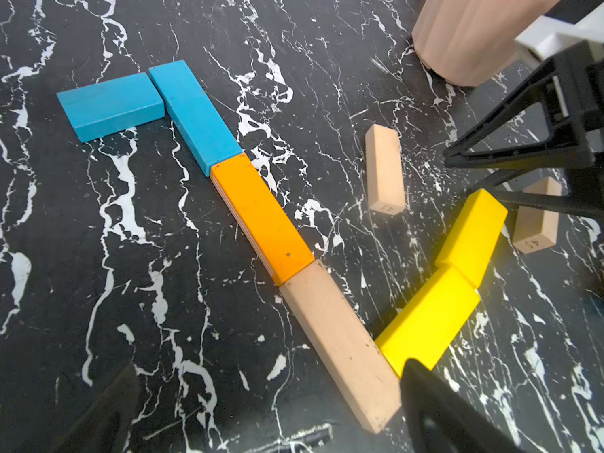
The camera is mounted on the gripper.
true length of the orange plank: 8.6 cm
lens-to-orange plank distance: 17.9 cm
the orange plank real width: 3.0 cm
